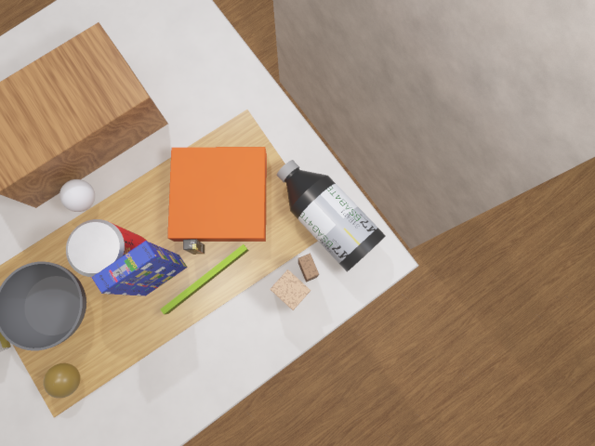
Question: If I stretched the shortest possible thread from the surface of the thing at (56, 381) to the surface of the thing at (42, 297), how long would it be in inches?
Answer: 0.9 inches

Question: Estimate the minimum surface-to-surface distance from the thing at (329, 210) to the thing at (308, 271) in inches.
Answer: 0.8 inches

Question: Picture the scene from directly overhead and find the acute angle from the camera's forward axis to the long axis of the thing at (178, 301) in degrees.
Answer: 52 degrees

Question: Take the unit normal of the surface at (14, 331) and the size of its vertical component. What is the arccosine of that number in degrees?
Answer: 75 degrees

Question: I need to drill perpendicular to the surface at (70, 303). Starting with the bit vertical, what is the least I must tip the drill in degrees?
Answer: 0 degrees

